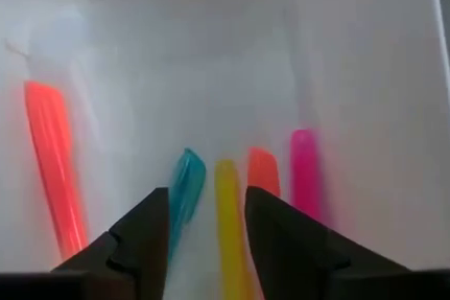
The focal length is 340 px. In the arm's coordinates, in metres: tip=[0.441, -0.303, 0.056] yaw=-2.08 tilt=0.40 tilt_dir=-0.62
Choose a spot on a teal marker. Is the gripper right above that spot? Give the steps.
Teal marker: pixel (186, 186)
Where the gripper would land: (195, 187)
Offset right in the picture: about -0.004 m
Offset up in the picture: about 0.000 m
Picture right, in the arm's axes = (cos(yaw), sin(yaw)) = (cos(-2.08), sin(-2.08)) = (-0.487, -0.873)
Picture up, in the arm's axes = (-sin(yaw), cos(yaw)) = (0.873, -0.487)
Move = offset right * picture right + offset up * picture up = -0.004 * (-0.487, -0.873) + 0.000 * (0.873, -0.487) = (0.002, 0.003) m
Goal = tip + move = (0.441, -0.303) + (0.002, 0.003) = (0.443, -0.300) m
Distance to move = sqrt(0.002^2 + 0.003^2) = 0.004 m
Lined up (within 0.02 m)? 0.004 < 0.02, so yes
